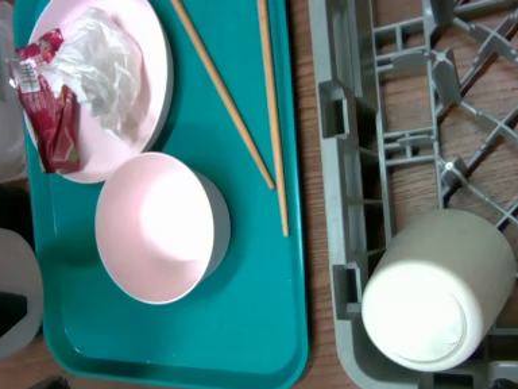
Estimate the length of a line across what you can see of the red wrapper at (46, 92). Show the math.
Real size: about 12.9 cm
Edge pixels: (35, 43), (65, 172)
Size in the image = sqrt((65 - 35)^2 + (172 - 43)^2) = 132 px
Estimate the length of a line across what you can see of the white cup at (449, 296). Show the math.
Real size: about 5.7 cm
Edge pixels: (383, 258), (493, 321)
Size in the image = sqrt((493 - 383)^2 + (321 - 258)^2) = 127 px
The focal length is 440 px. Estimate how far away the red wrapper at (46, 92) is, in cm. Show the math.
Depth = focal length * real size / size in the image = 440 * 12.9 / 132 = 43.0 cm
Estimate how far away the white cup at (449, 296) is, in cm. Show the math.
Depth = focal length * real size / size in the image = 440 * 5.7 / 127 = 19.7 cm
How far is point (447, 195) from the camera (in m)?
0.290
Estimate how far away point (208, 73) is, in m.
0.364
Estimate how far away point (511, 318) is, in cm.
28.3
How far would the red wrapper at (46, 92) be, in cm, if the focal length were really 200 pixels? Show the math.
Depth = focal length * real size / size in the image = 200 * 12.9 / 132 = 19.5 cm
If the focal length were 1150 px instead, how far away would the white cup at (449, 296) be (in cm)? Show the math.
Depth = focal length * real size / size in the image = 1150 * 5.7 / 127 = 51.6 cm
